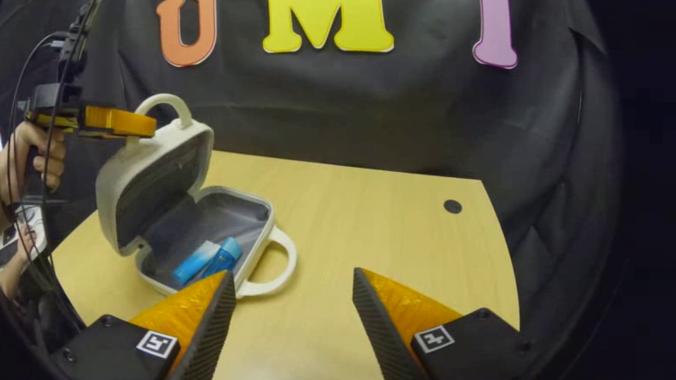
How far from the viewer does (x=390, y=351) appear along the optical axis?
0.299 feet

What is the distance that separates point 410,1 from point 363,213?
0.61 metres

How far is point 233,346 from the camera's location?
13.37 inches

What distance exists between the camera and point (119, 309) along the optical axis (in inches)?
13.36

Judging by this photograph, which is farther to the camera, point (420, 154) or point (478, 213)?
point (420, 154)

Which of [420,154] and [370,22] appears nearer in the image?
[370,22]

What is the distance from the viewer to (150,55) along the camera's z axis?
756 millimetres

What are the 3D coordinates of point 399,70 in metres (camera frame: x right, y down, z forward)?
(0.169, -0.338, 0.618)

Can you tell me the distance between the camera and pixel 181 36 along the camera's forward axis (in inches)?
26.98

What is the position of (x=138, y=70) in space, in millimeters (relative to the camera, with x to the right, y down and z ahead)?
(-845, -567, 811)

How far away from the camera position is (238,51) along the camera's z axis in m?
0.68

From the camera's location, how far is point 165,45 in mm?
717

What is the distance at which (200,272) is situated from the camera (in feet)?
1.50

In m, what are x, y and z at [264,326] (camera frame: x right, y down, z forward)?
(-0.108, 0.260, 0.382)

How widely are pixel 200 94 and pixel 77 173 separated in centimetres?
59.6

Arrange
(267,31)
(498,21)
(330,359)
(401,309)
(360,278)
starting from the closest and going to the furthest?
(401,309), (360,278), (330,359), (498,21), (267,31)

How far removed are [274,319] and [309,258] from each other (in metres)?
0.16

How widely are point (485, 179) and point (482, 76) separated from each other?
0.37 meters

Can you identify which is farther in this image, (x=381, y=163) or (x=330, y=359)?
(x=381, y=163)

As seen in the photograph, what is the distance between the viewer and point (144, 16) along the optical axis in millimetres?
646

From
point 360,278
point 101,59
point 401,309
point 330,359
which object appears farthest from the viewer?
point 101,59

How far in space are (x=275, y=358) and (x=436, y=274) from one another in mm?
343

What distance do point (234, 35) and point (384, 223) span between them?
74.4 centimetres
